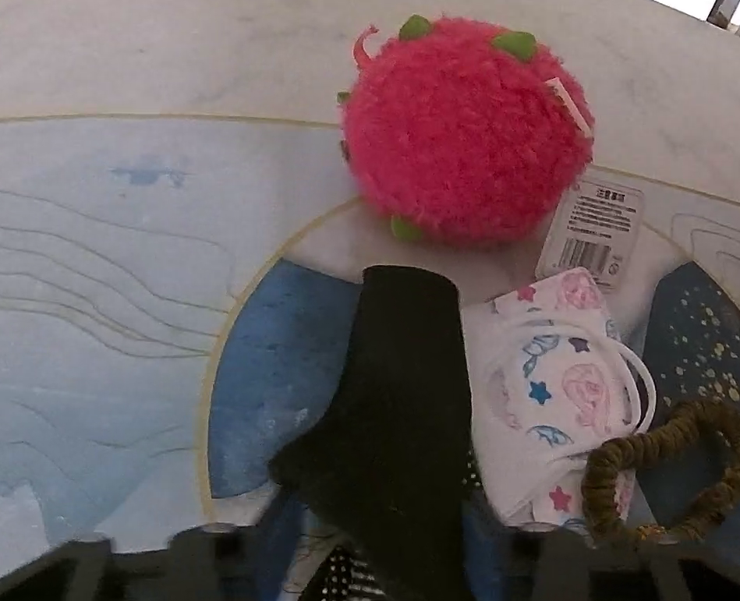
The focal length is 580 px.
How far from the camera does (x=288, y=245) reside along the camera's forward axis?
223 millimetres

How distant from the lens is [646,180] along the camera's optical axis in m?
0.284

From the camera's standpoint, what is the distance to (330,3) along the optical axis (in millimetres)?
346

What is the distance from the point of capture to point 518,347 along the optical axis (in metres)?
0.201

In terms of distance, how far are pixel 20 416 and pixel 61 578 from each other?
116 millimetres

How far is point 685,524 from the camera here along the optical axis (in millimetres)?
167

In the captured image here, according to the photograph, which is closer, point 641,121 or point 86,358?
point 86,358

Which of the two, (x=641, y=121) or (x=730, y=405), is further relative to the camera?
(x=641, y=121)

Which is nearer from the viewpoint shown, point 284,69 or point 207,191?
point 207,191

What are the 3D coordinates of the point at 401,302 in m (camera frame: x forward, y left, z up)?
(0.182, -0.010, -0.001)

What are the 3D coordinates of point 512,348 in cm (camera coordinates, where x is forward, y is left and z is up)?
(20.0, -5.0, -1.6)

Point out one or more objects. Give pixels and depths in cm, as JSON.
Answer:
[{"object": "black cloth", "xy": [406, 404], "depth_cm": 15.9}, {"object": "printed mask", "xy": [547, 380], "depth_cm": 19.5}]

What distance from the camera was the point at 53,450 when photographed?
16.5cm

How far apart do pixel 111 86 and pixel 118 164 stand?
0.219 ft

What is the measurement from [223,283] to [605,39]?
339 millimetres

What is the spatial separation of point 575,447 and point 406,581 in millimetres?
80

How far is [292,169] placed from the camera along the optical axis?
0.815 feet

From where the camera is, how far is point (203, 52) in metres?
0.298
